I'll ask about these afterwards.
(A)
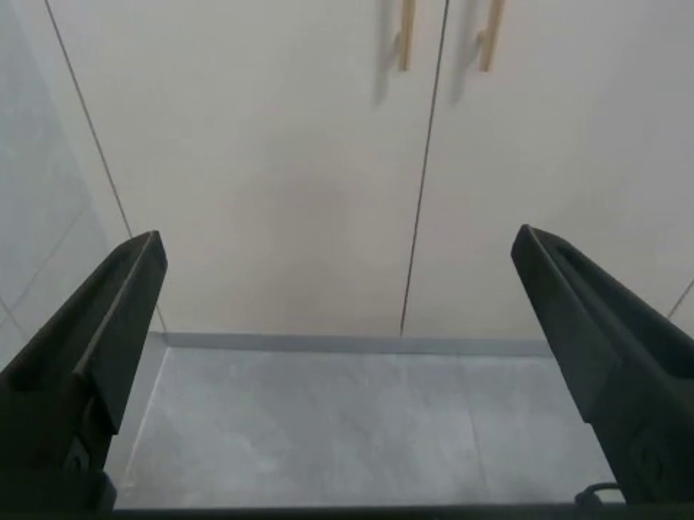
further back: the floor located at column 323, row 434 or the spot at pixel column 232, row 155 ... floor located at column 323, row 434
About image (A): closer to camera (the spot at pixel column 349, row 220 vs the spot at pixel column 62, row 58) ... spot at pixel column 62, row 58
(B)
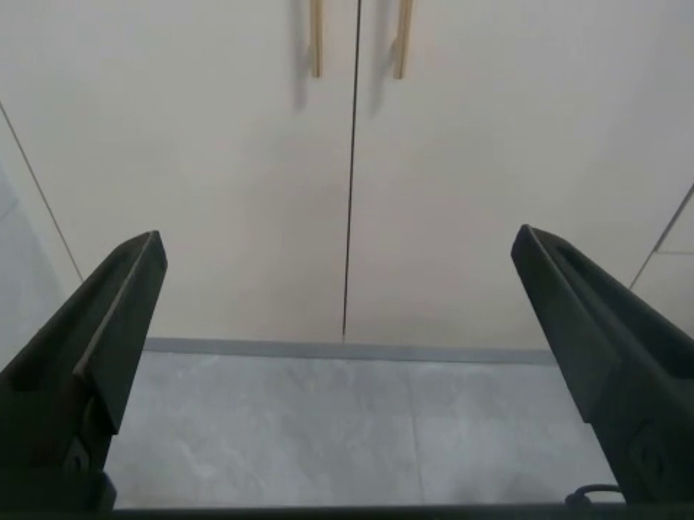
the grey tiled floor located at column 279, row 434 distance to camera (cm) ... 76.8
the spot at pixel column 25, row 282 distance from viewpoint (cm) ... 58.7
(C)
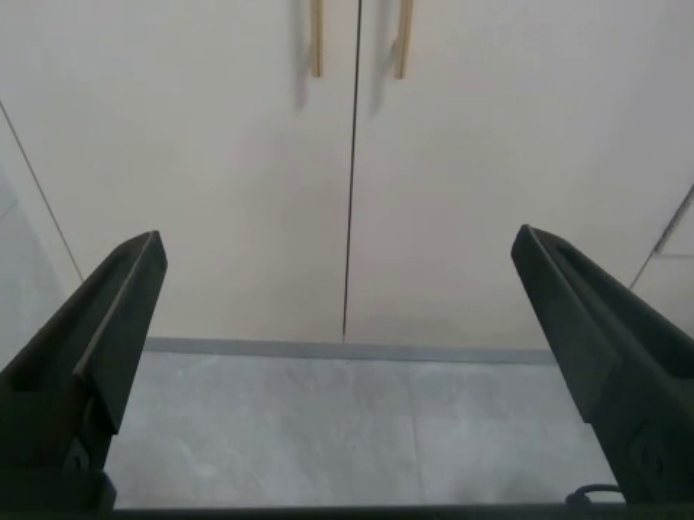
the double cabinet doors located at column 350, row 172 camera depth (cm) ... 55.7
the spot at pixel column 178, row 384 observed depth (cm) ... 82.1
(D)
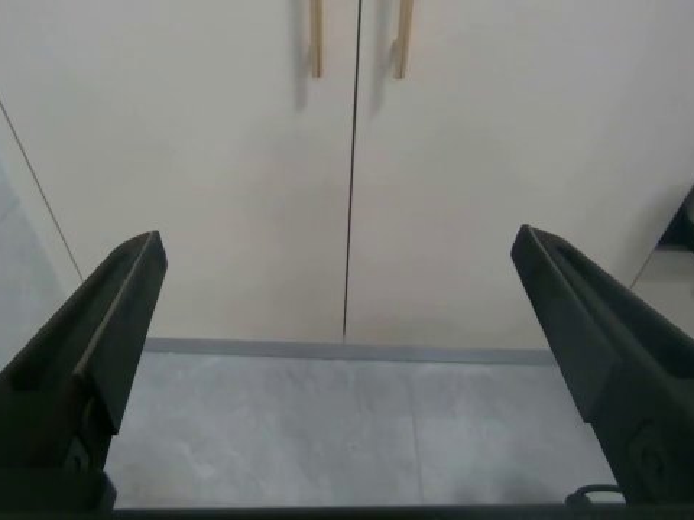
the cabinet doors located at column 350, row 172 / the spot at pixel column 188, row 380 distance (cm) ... 51.5
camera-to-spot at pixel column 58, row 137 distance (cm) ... 51.7
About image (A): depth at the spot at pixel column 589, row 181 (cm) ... 58.5
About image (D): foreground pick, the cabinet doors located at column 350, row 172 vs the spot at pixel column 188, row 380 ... cabinet doors located at column 350, row 172
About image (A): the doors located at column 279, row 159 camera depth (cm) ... 56.1
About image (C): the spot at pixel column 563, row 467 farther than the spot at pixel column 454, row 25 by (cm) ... 30.5
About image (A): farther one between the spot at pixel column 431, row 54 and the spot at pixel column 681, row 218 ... spot at pixel column 681, row 218
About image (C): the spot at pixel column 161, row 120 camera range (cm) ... 50.6
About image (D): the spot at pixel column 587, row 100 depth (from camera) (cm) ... 49.8
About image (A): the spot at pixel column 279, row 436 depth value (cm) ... 76.8
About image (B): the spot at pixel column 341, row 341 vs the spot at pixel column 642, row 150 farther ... spot at pixel column 341, row 341
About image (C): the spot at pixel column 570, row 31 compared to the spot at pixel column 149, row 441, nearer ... spot at pixel column 570, row 31
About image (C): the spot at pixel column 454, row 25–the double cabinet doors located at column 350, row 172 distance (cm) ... 18.8
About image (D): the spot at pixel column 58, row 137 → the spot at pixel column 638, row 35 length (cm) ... 61.7
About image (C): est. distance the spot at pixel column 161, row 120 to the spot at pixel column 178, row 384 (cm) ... 50.7
